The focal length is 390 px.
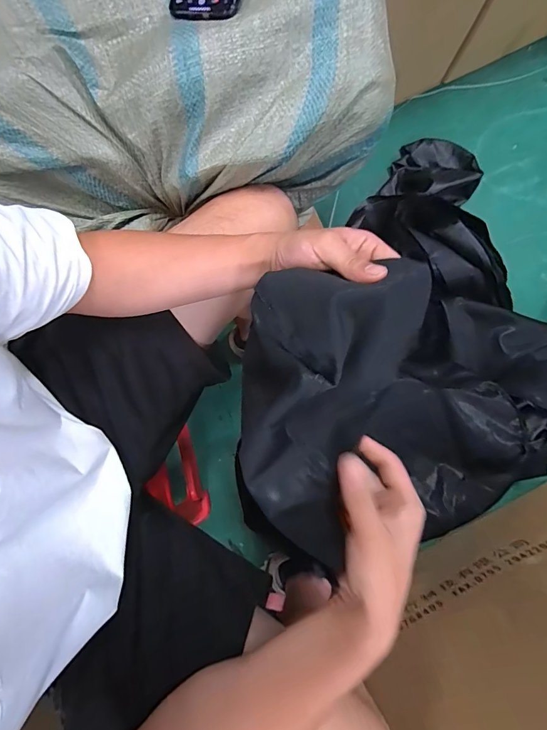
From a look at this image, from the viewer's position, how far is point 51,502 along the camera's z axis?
1.151 feet

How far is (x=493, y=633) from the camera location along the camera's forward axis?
1.873 ft

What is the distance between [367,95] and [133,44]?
0.26m

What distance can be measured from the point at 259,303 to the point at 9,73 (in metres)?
0.36

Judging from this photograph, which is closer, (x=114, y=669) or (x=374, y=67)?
(x=374, y=67)

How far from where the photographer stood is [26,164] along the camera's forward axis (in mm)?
409

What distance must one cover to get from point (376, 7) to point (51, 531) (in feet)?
2.02

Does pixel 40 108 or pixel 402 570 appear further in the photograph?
pixel 40 108

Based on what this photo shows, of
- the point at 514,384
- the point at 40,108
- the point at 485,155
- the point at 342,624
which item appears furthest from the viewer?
the point at 485,155

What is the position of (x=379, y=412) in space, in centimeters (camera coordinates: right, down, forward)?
(18.0, 7.5, 71.0)

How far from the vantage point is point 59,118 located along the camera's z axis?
385 millimetres

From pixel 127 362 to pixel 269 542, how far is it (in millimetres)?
608

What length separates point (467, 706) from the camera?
0.49 meters

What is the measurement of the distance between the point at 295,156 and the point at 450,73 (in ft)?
3.09

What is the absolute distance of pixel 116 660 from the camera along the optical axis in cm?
45.3

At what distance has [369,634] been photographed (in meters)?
0.32

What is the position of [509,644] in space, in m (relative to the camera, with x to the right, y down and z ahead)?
(0.287, 0.341, 0.541)

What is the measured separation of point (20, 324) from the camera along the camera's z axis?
0.983 feet

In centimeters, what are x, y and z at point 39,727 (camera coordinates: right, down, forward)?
(-23.9, 35.8, 40.8)

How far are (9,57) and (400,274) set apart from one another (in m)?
0.45

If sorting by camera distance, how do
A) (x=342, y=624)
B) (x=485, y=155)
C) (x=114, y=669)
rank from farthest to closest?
(x=485, y=155)
(x=114, y=669)
(x=342, y=624)

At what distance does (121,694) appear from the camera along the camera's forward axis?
1.418 feet
